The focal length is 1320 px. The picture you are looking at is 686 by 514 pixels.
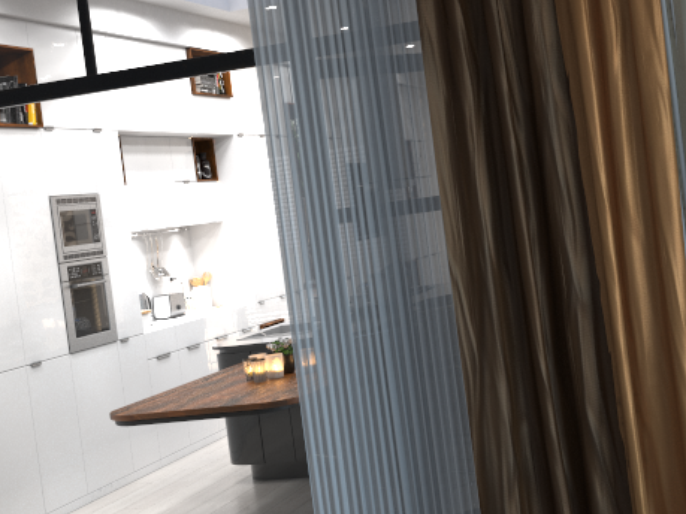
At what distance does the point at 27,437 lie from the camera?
316 inches

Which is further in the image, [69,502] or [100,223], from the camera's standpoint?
[100,223]

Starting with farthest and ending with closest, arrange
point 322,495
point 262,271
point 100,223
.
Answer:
1. point 262,271
2. point 100,223
3. point 322,495

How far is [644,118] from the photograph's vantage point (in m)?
3.38

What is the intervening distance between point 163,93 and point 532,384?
7058 mm

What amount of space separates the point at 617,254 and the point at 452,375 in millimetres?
587

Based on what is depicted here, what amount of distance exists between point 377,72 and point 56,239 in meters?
5.22

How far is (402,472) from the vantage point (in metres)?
3.74

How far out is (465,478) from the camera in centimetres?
370

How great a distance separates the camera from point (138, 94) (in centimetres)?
977

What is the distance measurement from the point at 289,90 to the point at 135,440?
5.80m

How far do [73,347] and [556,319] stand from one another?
556 centimetres

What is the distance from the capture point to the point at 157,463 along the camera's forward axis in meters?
9.45

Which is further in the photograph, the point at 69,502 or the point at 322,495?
the point at 69,502

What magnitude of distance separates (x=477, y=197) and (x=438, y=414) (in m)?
0.65

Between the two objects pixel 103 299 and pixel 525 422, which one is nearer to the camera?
pixel 525 422

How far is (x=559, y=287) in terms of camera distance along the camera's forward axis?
349 centimetres

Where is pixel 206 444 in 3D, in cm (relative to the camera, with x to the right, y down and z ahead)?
(-102, 142, 1020)

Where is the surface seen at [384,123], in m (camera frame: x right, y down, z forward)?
(0.12, -0.37, 3.68)

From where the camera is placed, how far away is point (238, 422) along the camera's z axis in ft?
27.4

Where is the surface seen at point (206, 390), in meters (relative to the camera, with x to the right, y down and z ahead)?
(-0.70, 0.69, 6.95)

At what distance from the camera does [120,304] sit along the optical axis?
9.20 meters

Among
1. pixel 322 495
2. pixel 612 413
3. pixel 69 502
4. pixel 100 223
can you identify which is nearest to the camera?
pixel 612 413
